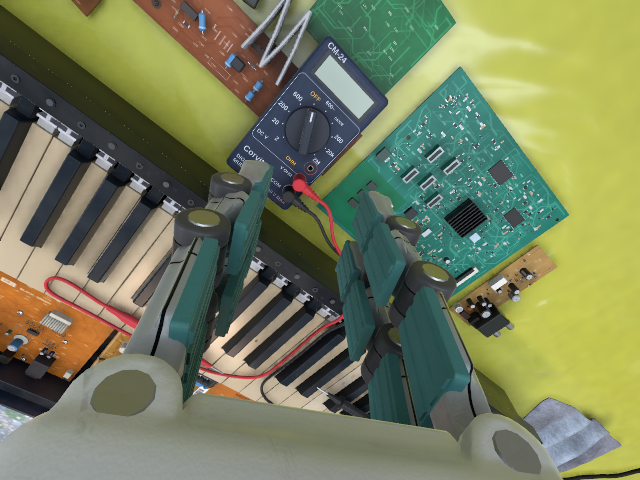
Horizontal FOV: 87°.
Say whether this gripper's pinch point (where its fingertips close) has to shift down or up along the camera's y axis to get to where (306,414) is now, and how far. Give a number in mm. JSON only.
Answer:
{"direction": "down", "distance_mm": 28}

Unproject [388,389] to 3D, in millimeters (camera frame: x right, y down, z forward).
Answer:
(20, 44, 99)

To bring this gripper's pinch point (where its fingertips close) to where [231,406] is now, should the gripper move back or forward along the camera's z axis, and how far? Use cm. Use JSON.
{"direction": "back", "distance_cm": 9.6}

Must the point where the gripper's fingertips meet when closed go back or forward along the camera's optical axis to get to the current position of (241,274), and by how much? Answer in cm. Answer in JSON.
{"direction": "back", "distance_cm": 2.3}

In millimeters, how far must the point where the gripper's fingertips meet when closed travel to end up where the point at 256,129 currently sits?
148

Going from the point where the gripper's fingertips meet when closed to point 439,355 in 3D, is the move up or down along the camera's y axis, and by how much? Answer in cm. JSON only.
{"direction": "down", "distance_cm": 2.5}

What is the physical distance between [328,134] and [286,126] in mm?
33

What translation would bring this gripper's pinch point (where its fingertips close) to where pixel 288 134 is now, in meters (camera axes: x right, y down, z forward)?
(-0.018, -0.082, 0.110)

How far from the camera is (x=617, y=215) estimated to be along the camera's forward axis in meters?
0.34

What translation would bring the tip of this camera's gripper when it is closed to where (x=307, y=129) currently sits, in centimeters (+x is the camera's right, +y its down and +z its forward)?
(-0.3, -8.3, 10.0)

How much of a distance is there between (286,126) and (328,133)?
0.03m

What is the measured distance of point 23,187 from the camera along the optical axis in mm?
244

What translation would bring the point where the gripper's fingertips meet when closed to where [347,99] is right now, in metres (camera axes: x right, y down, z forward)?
(0.027, -0.106, 0.101)

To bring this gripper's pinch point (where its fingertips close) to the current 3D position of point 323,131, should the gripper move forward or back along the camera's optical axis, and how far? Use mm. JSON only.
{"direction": "forward", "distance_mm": 109}

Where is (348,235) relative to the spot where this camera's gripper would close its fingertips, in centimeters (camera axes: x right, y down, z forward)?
(3.5, -0.5, 19.2)

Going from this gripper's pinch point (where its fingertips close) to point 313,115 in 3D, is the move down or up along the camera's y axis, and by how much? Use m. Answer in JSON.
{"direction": "up", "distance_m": 0.091}

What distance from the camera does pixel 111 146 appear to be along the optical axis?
22.6cm

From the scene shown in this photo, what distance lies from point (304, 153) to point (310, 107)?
0.03 meters

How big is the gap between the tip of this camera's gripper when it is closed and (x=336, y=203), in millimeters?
175

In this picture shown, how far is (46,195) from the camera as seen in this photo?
0.778ft
